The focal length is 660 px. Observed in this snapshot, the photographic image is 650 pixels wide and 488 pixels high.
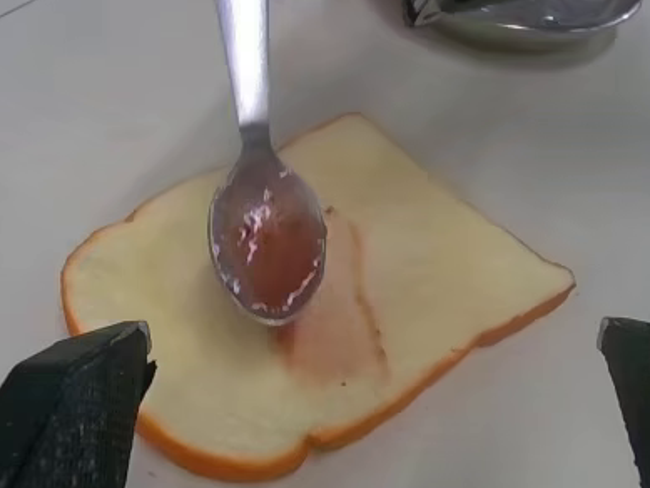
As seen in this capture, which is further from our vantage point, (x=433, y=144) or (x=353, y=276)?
(x=433, y=144)

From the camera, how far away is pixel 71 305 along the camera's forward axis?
0.611 feet

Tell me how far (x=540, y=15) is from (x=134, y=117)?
0.690 ft

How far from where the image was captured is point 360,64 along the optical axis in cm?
31.1

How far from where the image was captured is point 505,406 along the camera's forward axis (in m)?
0.187

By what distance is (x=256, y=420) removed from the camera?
6.48 inches

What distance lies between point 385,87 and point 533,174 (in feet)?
0.256

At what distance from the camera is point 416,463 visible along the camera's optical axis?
0.172 meters

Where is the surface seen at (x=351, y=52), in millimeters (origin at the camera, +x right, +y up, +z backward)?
(13, 90, -317)

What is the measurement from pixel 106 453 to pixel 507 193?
0.205 metres

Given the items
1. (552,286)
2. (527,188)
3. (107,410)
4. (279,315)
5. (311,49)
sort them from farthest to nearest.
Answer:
(311,49)
(527,188)
(552,286)
(279,315)
(107,410)

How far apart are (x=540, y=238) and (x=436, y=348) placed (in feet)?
0.247

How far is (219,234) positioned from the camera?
6.85 inches

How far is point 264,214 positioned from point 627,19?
0.832 feet

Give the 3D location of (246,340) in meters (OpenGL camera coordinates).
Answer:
(-0.022, -0.027, -0.182)

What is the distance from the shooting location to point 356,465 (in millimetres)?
170

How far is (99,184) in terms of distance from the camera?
237mm

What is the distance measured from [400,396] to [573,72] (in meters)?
0.217

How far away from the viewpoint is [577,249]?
235 mm

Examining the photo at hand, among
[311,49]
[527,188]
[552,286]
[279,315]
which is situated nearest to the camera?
[279,315]

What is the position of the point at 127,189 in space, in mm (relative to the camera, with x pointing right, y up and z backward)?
(-70, 19, -237)

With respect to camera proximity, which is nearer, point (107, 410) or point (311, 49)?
point (107, 410)

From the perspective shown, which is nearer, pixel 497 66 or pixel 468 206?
pixel 468 206
